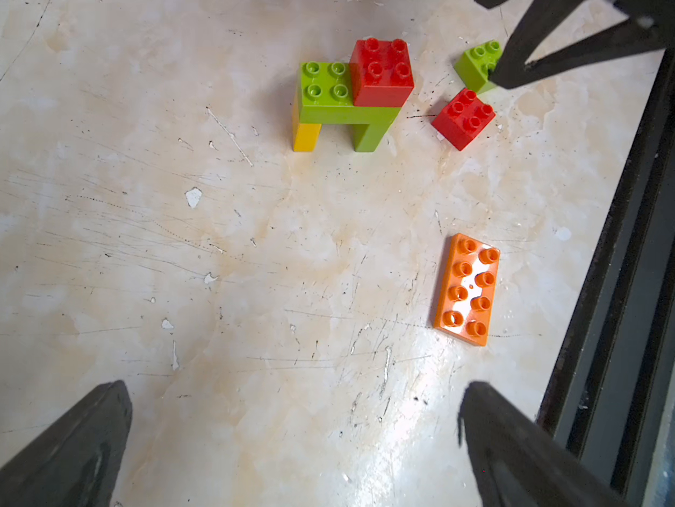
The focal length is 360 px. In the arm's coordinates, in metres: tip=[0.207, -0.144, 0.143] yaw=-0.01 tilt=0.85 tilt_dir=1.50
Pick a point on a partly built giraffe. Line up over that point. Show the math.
Partly built giraffe: at (339, 115)
Where the gripper would land: (274, 375)
Offset right in the image ≈ 0.040 m
Offset up in the image ≈ 0.144 m
Image right, in the arm's axes = (cos(yaw), sin(yaw)) = (cos(-0.01), sin(-0.01)) = (1.000, -0.010)
Image up, in the arm's axes = (-sin(yaw), cos(yaw)) = (0.010, 1.000)
Move = offset right · image right + offset up · image up = 0.040 · (1.000, -0.010) + 0.144 · (0.010, 1.000) = (0.041, 0.144) m
Target = tip + move = (0.207, -0.144) + (0.041, 0.144) = (0.248, 0.000) m
Distance to move = √(0.041² + 0.144²) = 0.150 m
Lined up to begin with (within 0.02 m)? 0.150 ≥ 0.02, so no
